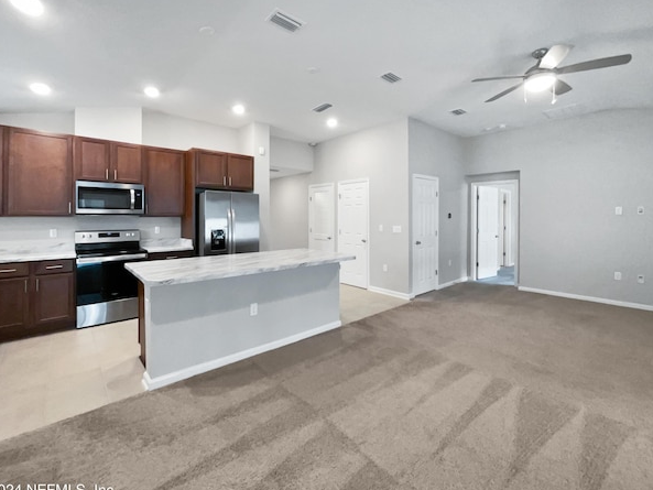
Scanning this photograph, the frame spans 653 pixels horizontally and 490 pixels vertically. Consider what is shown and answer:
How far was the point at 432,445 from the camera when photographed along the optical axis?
72.0 inches

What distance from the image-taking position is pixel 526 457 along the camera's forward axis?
173 centimetres

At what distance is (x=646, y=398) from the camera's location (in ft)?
7.60

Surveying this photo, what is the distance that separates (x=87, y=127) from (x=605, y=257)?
7744 mm

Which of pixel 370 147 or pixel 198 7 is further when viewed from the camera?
pixel 370 147

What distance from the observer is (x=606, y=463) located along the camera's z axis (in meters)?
1.69

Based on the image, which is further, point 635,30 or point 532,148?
point 532,148

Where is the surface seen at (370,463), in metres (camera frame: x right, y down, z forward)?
(0.24, 1.18, 1.70)

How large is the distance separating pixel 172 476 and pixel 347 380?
1.36m

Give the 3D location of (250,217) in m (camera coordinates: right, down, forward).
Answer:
(-1.17, -0.42, 4.91)

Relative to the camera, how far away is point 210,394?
2359 mm

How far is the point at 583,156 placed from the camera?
508cm

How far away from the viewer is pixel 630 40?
9.27ft

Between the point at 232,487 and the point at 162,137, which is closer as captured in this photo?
the point at 232,487

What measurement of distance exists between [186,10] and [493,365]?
386 cm

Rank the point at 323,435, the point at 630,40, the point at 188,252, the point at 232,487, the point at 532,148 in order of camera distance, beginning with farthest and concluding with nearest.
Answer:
the point at 532,148
the point at 188,252
the point at 630,40
the point at 323,435
the point at 232,487

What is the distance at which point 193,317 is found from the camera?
2.64 meters

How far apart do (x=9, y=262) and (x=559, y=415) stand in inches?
201

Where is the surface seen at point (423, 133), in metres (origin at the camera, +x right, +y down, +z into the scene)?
(1.66, -1.90, 5.44)

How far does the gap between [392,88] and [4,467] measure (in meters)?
4.62

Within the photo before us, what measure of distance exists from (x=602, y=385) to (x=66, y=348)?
16.0ft

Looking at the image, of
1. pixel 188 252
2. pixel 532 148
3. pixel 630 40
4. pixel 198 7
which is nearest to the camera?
pixel 198 7

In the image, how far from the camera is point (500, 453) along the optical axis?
1.76m
